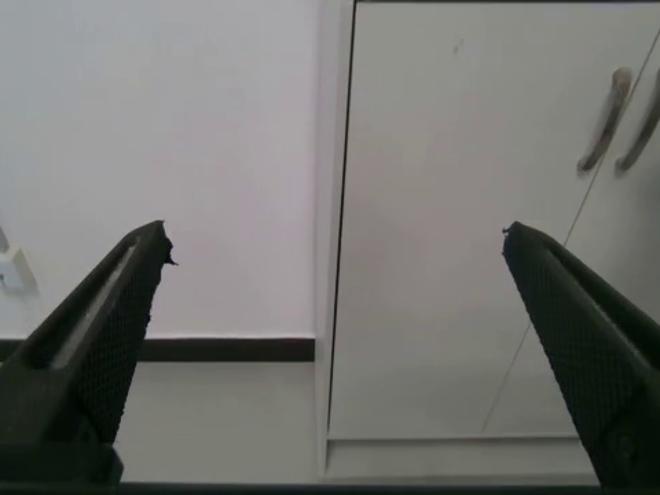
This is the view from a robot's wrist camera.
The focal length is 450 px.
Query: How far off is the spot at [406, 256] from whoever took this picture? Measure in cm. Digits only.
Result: 52.4
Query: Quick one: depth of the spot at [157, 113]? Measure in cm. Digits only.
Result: 68.6
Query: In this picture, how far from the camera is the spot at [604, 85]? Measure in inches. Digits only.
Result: 16.9
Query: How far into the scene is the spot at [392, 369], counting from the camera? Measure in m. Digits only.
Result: 0.652
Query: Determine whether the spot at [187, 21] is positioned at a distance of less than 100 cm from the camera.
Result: Yes.
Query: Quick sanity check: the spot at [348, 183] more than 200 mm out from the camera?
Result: Yes.
